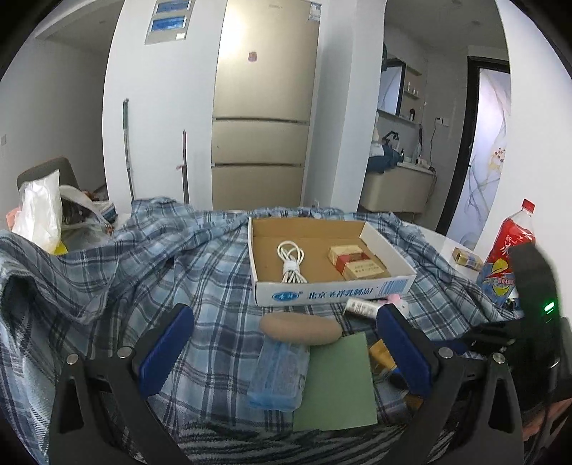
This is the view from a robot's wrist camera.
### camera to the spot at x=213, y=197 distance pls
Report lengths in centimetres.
About 114.9 centimetres.

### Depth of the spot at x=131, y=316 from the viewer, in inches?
About 7.7 inches.

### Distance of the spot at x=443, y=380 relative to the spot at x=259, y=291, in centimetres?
About 21.5 centimetres.

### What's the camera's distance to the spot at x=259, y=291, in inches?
About 9.6 inches.

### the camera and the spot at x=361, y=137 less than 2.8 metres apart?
Yes.

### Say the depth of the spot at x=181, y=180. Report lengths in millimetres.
About 1485 millimetres.

